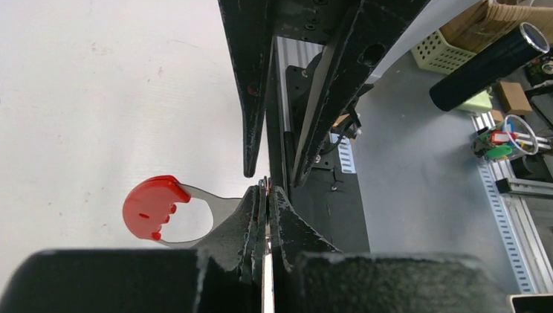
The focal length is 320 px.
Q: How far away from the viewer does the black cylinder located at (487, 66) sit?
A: 63.8 centimeters.
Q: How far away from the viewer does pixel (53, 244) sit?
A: 34.0 centimeters.
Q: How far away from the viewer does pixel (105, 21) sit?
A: 47.4 centimeters.
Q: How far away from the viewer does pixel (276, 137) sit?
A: 51.9 centimeters.
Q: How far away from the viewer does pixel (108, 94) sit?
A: 43.0 centimeters.
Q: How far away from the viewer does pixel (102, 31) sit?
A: 46.5 centimeters.
